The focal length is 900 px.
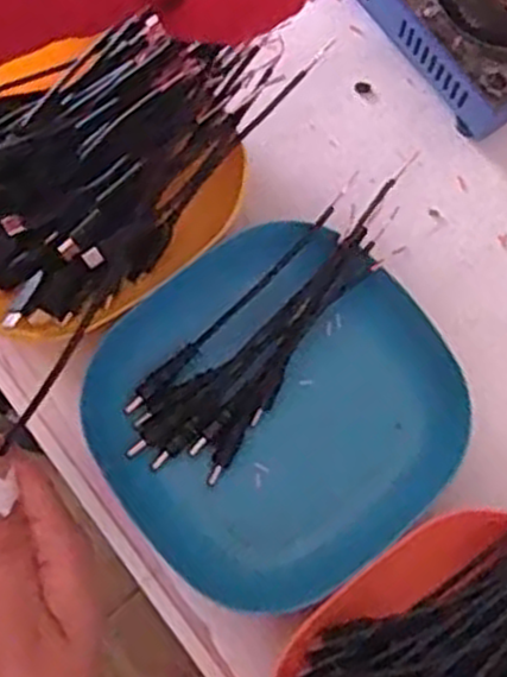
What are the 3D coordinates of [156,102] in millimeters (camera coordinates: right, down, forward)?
(-43, -103, 389)

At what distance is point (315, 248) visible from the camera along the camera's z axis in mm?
382

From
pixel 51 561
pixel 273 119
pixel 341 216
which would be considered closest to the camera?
pixel 51 561

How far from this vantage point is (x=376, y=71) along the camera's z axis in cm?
42.8

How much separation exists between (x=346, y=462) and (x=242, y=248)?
0.101 metres

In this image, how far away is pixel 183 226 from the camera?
397 mm

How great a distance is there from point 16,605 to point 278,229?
174 millimetres

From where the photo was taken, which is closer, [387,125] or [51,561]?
[51,561]

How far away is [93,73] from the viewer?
39.3cm

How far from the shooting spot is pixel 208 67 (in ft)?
1.273

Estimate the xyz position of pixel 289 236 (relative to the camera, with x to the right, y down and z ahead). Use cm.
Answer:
(1.5, -4.3, 38.2)

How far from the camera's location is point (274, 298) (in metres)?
0.386

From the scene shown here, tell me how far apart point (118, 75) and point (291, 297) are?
4.88 inches

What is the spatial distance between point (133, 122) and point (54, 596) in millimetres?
193

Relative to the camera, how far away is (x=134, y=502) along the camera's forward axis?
0.383m

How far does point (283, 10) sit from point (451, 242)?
15.3 centimetres

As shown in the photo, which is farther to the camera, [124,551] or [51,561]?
[124,551]

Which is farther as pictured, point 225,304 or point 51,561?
point 225,304

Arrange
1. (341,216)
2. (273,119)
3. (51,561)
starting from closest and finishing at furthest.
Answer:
(51,561)
(341,216)
(273,119)

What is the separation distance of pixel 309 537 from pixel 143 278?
5.15 inches

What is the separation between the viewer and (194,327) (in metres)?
0.389

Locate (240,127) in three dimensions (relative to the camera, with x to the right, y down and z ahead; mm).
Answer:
(-6, -93, 390)

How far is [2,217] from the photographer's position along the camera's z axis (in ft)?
1.262
